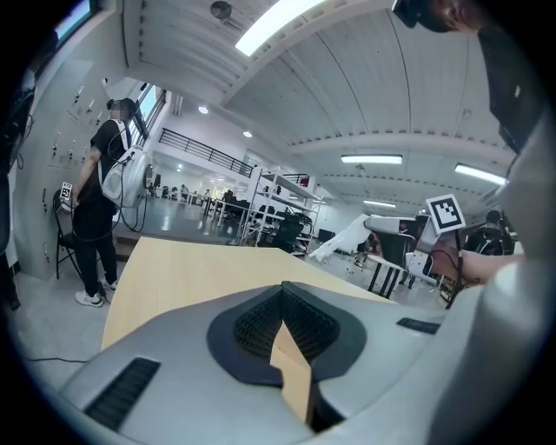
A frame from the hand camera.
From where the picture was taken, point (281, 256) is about 963 mm away.
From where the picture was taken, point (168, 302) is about 242 mm away.
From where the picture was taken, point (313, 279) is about 692 mm away.
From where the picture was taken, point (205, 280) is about 405 mm away.
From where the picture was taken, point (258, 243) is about 2272 mm away.
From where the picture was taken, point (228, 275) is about 486 mm away.
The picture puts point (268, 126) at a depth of 2462 mm.
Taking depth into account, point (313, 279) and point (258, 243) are 1680 mm apart.
